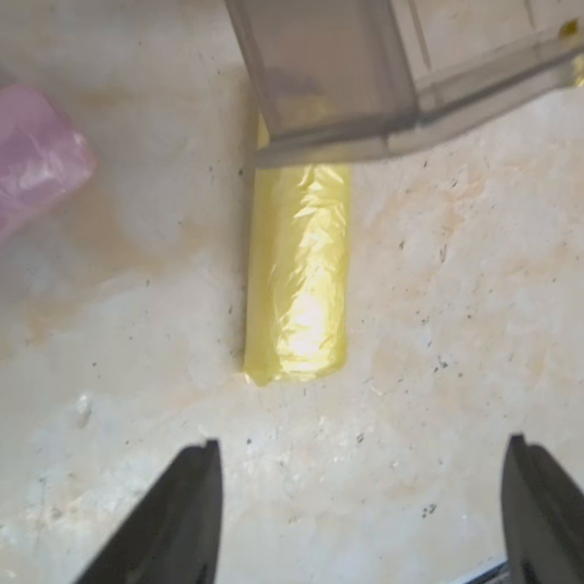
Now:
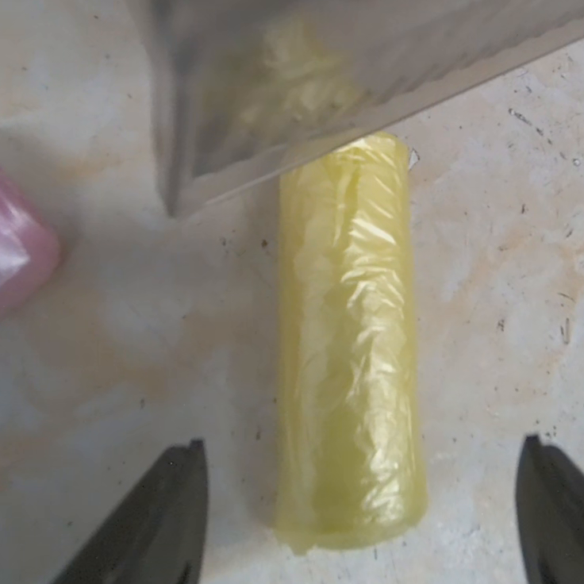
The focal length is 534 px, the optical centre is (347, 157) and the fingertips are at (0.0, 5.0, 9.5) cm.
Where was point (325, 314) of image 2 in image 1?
[293, 230]
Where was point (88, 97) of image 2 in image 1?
[106, 39]
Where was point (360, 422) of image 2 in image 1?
[310, 304]
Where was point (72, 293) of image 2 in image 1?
[96, 198]
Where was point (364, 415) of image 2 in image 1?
[314, 300]
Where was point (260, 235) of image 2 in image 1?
[238, 165]
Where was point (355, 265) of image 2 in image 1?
[316, 196]
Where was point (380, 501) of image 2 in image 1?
[317, 356]
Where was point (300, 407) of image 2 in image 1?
[271, 293]
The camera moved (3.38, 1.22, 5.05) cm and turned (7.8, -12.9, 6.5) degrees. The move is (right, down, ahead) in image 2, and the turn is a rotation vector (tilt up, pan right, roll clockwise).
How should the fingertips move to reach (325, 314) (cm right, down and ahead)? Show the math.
Same point in image 1: (293, 230)
Lens distortion: small
Without the rotation = (293, 230) rotated by (-7.8, 12.9, -6.5) degrees = (427, 306)
Shift in x = 427 - 325 = 102 px
Pixels from centre = 427 - 347 = 80 px
Depth = (focal length · move right - pixels from centre · move ahead) / shift = (534 · 3.38 - 80 · 5.05) / 102 = (1804.92 - 404) / 102 = 1400.92 / 102 = 13.7 cm
Right of the camera ≈ -0.6 cm
Down from the camera ≈ 3.8 cm
From the fingertips = (right, down, depth) - fingertips = (-0.6, 3.8, 13.7) - (0.0, 5.0, 9.5) = (-0.6, -1.2, 4.2) cm
Between the fingers? no
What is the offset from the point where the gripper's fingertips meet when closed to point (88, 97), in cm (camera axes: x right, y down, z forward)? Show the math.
Same point in image 1: (106, 39)
Lens distortion: small
Without the rotation = (106, 39) rotated by (-7.8, 12.9, -6.5) degrees = (235, 138)
Shift in x = 235 - 88 = 147 px
Pixels from centre = 235 - 347 = -112 px
Depth = (focal length · move right - pixels from centre · move ahead) / shift = (534 · 3.38 - (-112) · 5.05) / 147 = (1804.92 - (-565.6)) / 147 = 2370.52 / 147 = 16.1 cm
Right of the camera = (x - centre x) · depth / focal length = (88 - 347) · 16.1 / 534 = -7.8 cm
Down from the camera = (y - centre y) · depth / focal length = (97 - 157) · 16.1 / 534 = -1.8 cm
From the fingertips = (right, down, depth) - fingertips = (-7.8, -1.8, 16.1) - (0.0, 5.0, 9.5) = (-7.8, -6.8, 6.6) cm
Between the fingers? no
